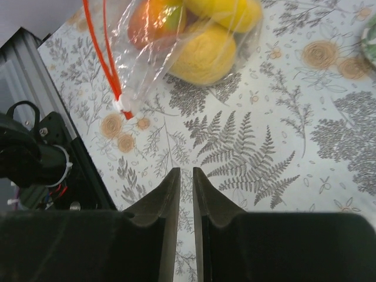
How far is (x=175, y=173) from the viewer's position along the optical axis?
13.2 cm

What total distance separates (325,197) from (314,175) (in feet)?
0.083

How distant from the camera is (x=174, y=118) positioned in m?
0.327

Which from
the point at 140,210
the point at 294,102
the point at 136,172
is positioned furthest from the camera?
the point at 136,172

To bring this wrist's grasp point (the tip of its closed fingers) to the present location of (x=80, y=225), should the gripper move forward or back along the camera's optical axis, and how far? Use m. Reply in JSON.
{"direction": "back", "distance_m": 0.117}

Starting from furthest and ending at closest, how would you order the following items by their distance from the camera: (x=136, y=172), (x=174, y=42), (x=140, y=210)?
(x=136, y=172) → (x=174, y=42) → (x=140, y=210)

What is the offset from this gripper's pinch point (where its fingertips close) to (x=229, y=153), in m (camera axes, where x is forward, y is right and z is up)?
(0.143, 0.053, 0.006)

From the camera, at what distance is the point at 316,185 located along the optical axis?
0.832 feet

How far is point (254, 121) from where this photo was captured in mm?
291

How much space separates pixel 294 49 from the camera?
0.294m

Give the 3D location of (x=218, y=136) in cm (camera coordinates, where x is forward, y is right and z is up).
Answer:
(30.1, 3.9, 1.0)

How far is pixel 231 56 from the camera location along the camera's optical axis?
269 millimetres

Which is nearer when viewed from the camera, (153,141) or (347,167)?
(347,167)

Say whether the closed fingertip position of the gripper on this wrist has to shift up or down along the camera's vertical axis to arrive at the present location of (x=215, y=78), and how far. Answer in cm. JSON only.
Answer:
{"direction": "up", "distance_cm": 9.8}

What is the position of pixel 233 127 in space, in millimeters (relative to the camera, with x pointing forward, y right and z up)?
(297, 58, 20)

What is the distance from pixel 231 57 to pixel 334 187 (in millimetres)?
185

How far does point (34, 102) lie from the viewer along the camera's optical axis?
17.01 inches

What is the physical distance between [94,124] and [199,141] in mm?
179

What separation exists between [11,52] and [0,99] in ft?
0.364

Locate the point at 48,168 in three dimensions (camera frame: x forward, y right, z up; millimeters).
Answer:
(318, -195, -35)

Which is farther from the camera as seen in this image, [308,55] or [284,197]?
[308,55]

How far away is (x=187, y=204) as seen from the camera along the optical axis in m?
0.295

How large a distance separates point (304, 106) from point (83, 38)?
39.3 centimetres

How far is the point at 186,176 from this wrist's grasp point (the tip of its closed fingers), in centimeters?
15.6

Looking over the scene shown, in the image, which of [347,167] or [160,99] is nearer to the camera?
[347,167]

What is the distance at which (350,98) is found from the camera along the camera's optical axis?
26.1cm

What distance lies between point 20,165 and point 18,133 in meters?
0.039
